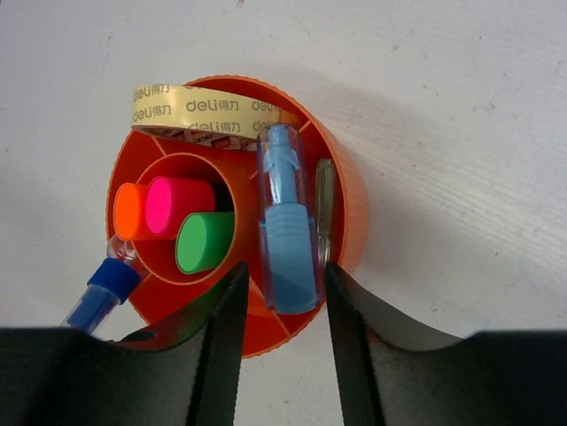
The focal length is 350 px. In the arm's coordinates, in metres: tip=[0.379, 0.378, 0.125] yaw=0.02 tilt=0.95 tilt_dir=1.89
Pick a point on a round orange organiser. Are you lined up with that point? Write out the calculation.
Round orange organiser: at (351, 225)
Going straight down, the gripper lands at: (287, 260)
Offset right in the picture ≈ 0.022 m
Offset up in the picture ≈ 0.016 m
Picture right, in the arm's axes = (cos(yaw), sin(yaw)) = (cos(0.02), sin(0.02)) = (1.000, 0.020)
Picture up, in the arm's axes = (-sin(yaw), cos(yaw)) = (-0.020, 1.000)
Move = offset right * picture right + offset up * picture up = 0.022 * (1.000, 0.020) + 0.016 * (-0.020, 1.000) = (0.022, 0.016) m
New position = tip + move = (0.379, 0.378) + (0.022, 0.016) = (0.401, 0.394) m
Distance to move = sqrt(0.022^2 + 0.016^2) = 0.027 m
Lined up (within 0.02 m)? 0.027 >= 0.02, so no
